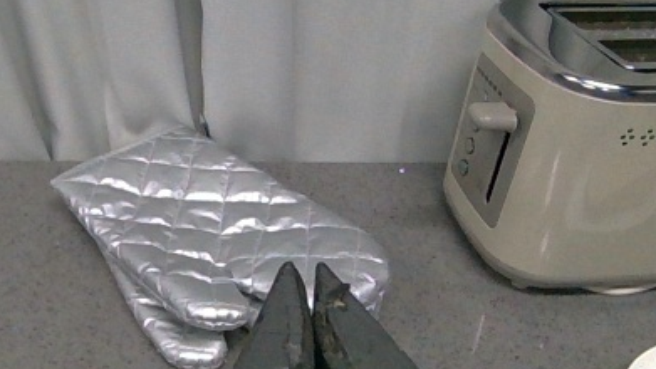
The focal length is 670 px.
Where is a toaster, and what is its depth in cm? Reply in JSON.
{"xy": [606, 171], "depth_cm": 44.4}
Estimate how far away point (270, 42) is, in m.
0.588
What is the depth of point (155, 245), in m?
0.500
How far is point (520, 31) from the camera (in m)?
0.481
